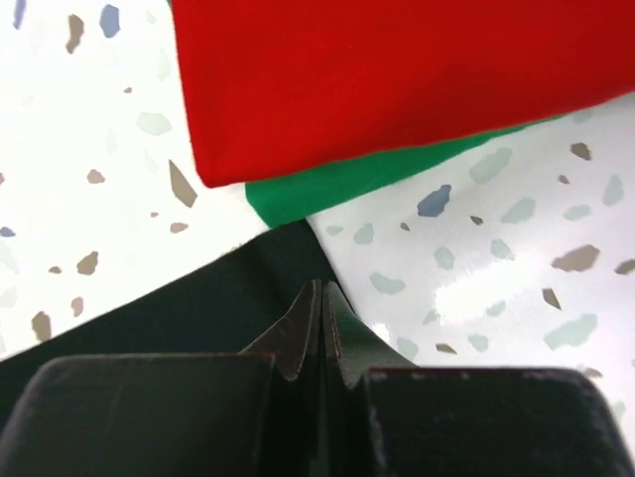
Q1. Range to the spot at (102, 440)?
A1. approx. 3.0 centimetres

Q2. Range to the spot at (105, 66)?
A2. approx. 20.5 centimetres

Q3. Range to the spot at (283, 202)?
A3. approx. 17.5 centimetres

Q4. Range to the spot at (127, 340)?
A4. approx. 23.6 centimetres

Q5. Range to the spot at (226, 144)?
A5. approx. 15.3 centimetres

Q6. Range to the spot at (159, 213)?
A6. approx. 21.6 centimetres

